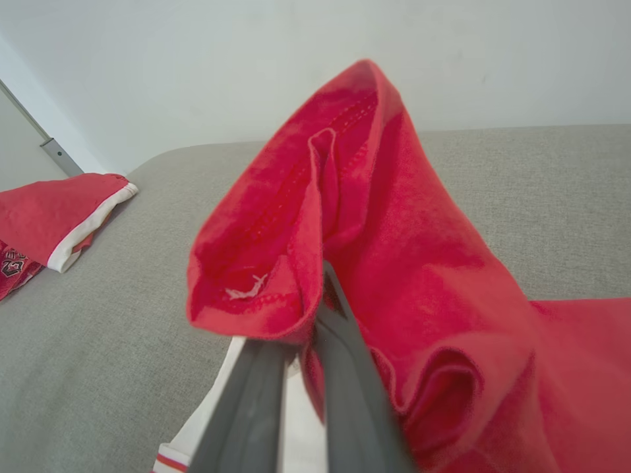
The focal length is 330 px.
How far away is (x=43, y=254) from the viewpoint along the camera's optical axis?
382 mm

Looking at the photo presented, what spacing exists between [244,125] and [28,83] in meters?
0.72

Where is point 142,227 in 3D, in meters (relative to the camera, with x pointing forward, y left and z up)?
(0.399, 0.213, 0.011)

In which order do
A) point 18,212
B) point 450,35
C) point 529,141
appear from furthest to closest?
point 450,35 → point 18,212 → point 529,141

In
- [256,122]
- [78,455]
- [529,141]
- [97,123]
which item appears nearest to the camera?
[78,455]

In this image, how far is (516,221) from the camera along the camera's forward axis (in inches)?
9.13

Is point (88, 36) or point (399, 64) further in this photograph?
point (88, 36)

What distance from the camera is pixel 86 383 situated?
258mm

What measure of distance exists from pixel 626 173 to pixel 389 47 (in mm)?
354

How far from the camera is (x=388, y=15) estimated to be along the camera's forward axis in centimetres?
45.4

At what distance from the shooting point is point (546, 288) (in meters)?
0.19

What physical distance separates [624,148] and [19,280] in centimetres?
68.2

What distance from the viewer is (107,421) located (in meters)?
0.23

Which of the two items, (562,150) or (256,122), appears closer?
(562,150)

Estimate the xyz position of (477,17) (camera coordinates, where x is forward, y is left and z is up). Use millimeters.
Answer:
(412, -203, 275)

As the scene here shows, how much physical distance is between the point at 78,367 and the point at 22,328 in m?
0.14

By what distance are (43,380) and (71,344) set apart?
0.04m

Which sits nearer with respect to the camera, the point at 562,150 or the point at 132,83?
the point at 562,150

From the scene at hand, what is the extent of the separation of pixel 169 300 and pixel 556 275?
0.30 m

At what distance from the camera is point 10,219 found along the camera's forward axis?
385 millimetres

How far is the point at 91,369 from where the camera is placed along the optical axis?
0.872 ft

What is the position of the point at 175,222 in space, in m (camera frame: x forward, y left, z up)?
(0.381, 0.164, 0.017)

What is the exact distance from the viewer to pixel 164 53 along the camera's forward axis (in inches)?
25.97
